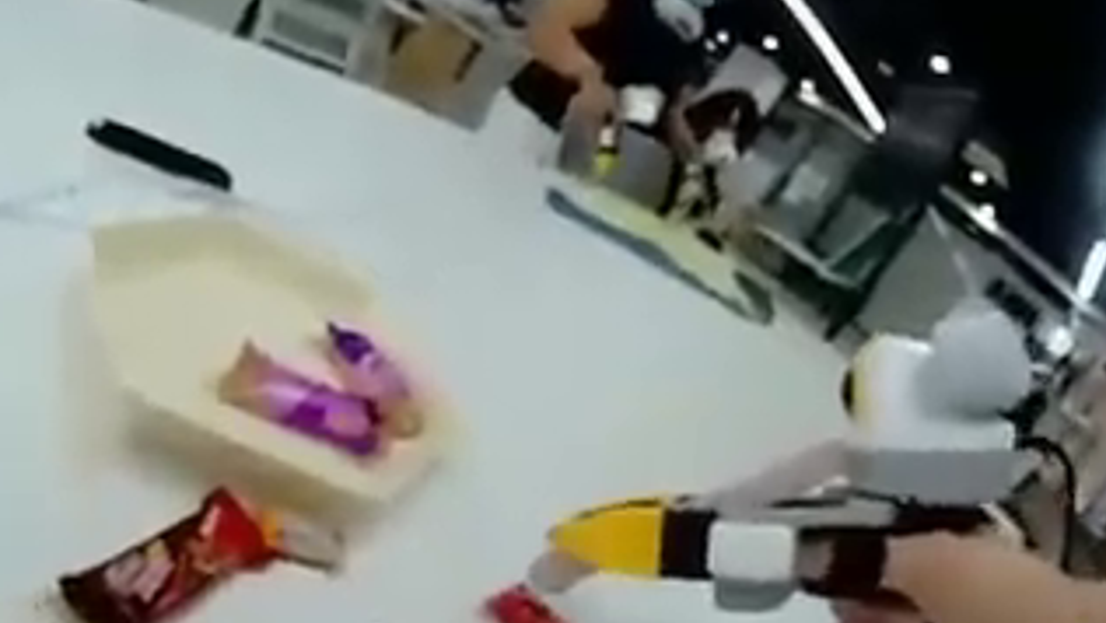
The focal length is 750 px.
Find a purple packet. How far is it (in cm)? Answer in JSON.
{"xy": [295, 400], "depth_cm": 34.2}
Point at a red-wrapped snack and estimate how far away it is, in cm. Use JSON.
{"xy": [141, 589], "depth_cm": 21.4}
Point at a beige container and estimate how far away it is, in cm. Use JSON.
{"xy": [187, 292], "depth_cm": 38.2}
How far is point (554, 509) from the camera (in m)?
0.43
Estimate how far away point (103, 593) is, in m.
0.20
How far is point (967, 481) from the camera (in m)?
0.23
